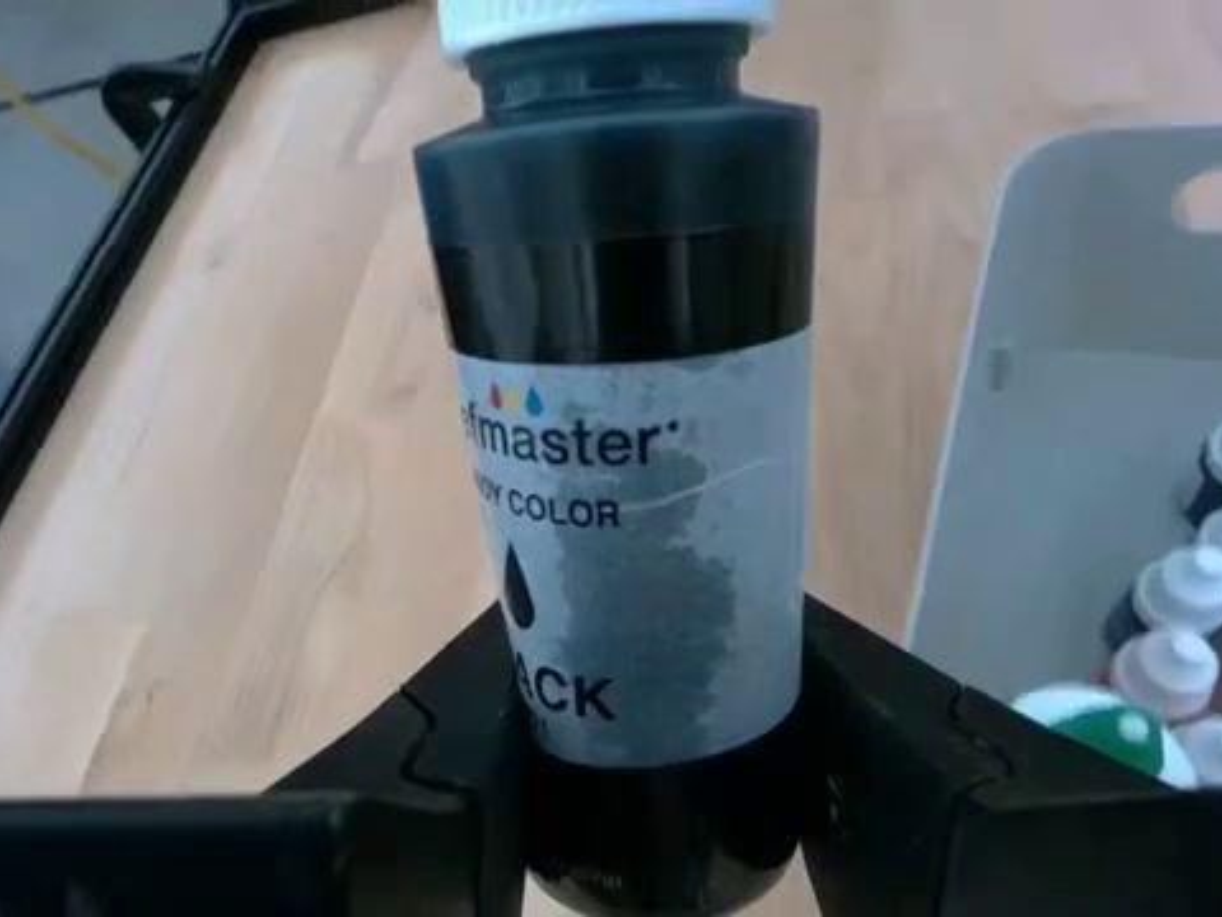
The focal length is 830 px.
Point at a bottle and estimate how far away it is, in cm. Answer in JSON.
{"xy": [619, 194], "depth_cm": 5.8}
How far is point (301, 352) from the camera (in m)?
0.377
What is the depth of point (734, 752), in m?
0.076
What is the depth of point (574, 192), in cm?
5.9
